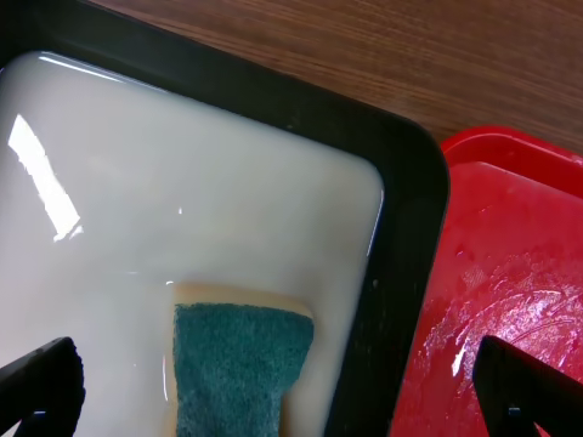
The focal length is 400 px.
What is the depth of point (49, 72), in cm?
15.9
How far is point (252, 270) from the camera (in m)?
0.173
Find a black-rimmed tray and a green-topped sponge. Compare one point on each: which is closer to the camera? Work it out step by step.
Black-rimmed tray: at (406, 243), depth ~ 16.3 cm
Green-topped sponge: at (239, 363), depth ~ 14.3 cm
Compare the depths: 14.3 < 16.3
Answer: green-topped sponge
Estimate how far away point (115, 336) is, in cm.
16.2
